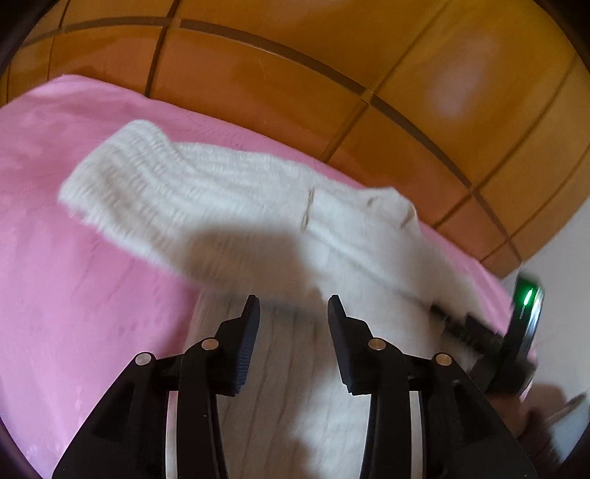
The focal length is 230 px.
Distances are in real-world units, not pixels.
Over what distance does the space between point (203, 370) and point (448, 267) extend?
427 mm

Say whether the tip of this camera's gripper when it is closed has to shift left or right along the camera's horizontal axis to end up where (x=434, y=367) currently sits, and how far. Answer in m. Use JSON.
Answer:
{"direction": "right", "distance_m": 0.052}

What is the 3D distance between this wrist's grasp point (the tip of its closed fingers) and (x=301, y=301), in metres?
0.06

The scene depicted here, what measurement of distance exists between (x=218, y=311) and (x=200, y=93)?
36.2 cm

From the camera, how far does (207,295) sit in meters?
0.16

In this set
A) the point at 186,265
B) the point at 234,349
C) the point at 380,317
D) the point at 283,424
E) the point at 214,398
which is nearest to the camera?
the point at 214,398

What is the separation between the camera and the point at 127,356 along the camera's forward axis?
10.1 cm

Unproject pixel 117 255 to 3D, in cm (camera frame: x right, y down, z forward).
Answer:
(-13.6, 0.7, 13.4)

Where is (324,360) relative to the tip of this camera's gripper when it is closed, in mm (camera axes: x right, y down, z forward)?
(23, 57, 34)

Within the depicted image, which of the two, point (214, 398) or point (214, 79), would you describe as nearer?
point (214, 398)

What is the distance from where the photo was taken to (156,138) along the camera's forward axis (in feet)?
0.72

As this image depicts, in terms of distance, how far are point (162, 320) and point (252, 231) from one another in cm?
11.6

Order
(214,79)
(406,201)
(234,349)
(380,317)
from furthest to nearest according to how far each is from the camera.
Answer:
(406,201), (214,79), (380,317), (234,349)

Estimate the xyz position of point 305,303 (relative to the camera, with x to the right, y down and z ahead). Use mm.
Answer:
(9, 49, 191)

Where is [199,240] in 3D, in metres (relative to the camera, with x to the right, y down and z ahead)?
(-0.082, -0.005, 0.182)

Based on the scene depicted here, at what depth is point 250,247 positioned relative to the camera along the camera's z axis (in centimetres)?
20.3

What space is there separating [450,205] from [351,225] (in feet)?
1.33

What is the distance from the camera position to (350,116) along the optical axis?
35.1 cm

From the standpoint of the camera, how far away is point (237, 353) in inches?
3.04

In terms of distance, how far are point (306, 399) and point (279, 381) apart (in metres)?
0.03

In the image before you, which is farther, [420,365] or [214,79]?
[214,79]

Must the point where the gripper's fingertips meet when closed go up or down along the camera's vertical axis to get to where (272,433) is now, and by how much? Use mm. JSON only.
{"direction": "down", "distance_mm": 90}

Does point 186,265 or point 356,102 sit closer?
point 186,265

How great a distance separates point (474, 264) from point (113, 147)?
96.6 centimetres

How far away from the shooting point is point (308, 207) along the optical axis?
268 mm

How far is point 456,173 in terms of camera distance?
41.9 cm

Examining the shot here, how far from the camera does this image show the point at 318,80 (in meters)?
0.30
